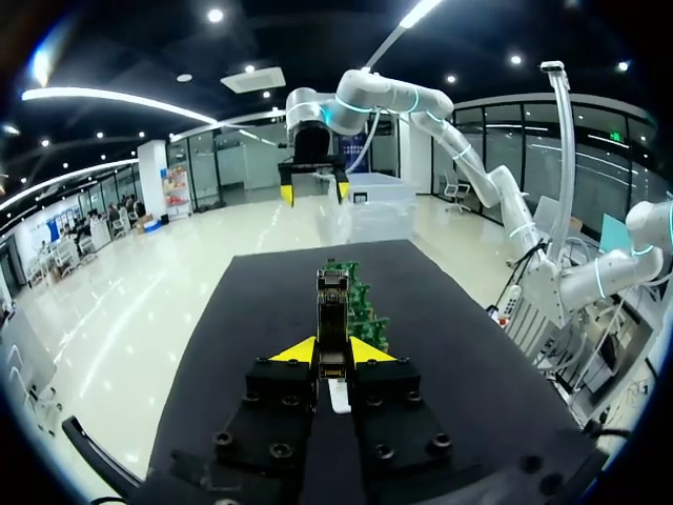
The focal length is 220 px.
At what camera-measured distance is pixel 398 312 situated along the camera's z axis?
0.476m

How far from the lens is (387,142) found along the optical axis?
5206 mm

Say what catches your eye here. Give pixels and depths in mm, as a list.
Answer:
- slim dark metal optical module [333, 300]: 118 mm

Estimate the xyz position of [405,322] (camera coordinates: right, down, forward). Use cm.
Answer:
(14.3, 14.3, 44.7)

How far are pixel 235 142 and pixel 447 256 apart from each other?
17.962ft

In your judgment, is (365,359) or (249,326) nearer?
(365,359)

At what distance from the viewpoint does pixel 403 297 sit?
20.86 inches

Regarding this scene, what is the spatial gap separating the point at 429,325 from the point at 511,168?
4.367 metres

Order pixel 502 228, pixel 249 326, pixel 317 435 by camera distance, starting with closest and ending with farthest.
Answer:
pixel 317 435 → pixel 249 326 → pixel 502 228

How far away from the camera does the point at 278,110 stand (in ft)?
15.121

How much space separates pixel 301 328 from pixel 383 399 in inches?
15.76

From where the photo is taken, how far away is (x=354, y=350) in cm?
10.2

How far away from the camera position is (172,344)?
1.276m

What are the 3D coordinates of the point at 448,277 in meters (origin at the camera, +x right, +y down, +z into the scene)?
(0.326, 0.063, 0.600)

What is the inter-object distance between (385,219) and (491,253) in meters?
1.569

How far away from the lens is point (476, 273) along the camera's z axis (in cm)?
207.7

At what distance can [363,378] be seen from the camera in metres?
0.075
